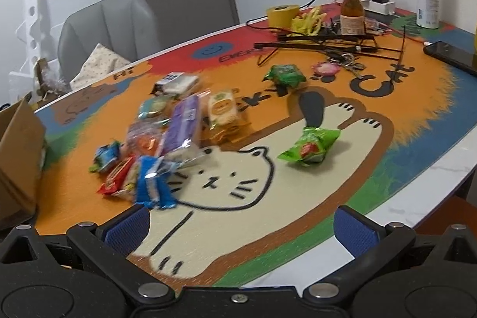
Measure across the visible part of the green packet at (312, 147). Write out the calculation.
Real span ≈ 3.2 cm
Opposite edges: (301, 137), (324, 158)
Span in the image = sqrt((324 - 301)^2 + (158 - 137)^2) = 31 px
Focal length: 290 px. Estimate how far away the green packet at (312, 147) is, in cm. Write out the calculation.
Depth = focal length * real span / span in the image = 290 * 3.2 / 31 = 29.9 cm
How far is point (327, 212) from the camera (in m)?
0.246
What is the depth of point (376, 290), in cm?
5.3
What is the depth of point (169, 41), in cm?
206.4
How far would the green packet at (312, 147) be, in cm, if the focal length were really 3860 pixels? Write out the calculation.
Depth = focal length * real span / span in the image = 3860 * 3.2 / 31 = 398.5 cm
